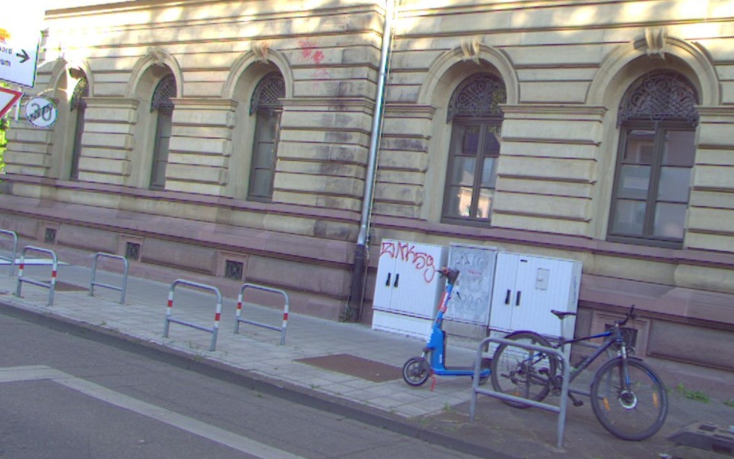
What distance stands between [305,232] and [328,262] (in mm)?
849

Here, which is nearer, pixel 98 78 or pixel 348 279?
pixel 348 279

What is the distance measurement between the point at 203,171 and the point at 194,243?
1356mm

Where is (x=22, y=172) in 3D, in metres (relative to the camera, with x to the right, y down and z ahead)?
(-8.21, -1.29, 18.92)

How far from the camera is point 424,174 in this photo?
38.9 ft

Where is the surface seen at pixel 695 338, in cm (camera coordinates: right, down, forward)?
(417, 132, 853)

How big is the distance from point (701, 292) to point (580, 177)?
229 cm

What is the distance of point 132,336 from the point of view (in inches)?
349

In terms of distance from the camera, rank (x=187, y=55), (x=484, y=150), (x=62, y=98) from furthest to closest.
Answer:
(x=62, y=98), (x=187, y=55), (x=484, y=150)

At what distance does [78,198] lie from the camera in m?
17.2

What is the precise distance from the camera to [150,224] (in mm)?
15220

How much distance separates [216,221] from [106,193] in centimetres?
359

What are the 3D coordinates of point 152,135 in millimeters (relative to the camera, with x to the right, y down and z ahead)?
(-4575, -1958, 16590)

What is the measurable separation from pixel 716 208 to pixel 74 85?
50.1ft

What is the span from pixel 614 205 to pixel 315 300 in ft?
17.1

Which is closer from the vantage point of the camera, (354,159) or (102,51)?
(354,159)

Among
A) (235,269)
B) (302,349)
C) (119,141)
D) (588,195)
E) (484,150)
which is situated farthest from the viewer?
(119,141)

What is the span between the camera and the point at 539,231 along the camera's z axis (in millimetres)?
10271

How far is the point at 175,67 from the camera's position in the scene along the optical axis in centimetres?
1541

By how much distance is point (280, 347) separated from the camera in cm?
915

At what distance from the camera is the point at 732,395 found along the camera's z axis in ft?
26.6

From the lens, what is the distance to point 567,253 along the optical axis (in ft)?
32.6

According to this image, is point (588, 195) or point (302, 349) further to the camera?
point (588, 195)
